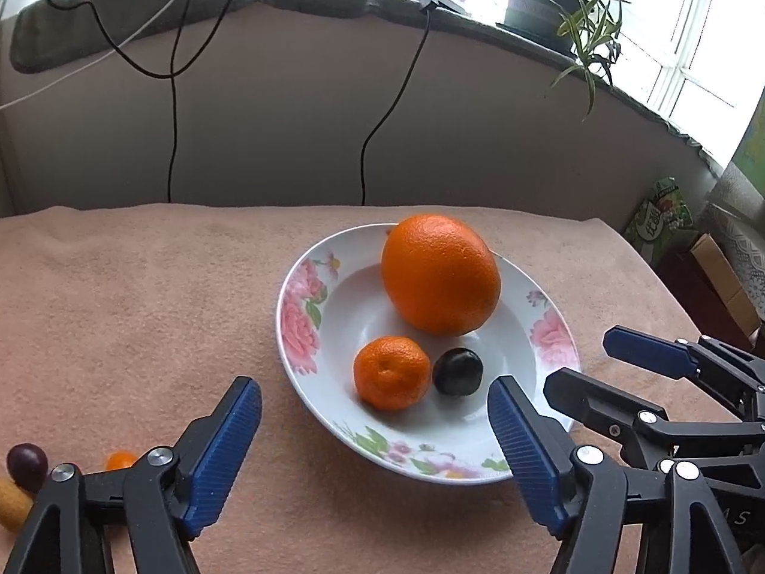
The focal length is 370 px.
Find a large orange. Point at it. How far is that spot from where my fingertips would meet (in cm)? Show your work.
Where the fingertips would meet: at (374, 380), depth ~ 13.1 cm
Large orange: at (440, 273), depth ~ 18.9 cm
Forward = object depth - fingertip depth = 18.9 - 13.1 = 5.8 cm
Right of the fingertips ~ 3.4 cm
Down from the fingertips ~ -4.1 cm
Distance = sqrt(forward**2 + right**2 + down**2) = sqrt(5.8**2 + 3.4**2 + (-4.1)**2) = 7.9 cm
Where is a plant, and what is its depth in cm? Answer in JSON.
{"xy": [593, 26], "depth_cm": 31.6}
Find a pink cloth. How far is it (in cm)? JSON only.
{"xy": [100, 330], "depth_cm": 17.3}
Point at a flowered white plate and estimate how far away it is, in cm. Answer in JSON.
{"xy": [333, 303], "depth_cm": 21.2}
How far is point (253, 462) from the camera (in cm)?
15.0
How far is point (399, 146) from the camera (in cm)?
43.8
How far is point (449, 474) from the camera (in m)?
0.136
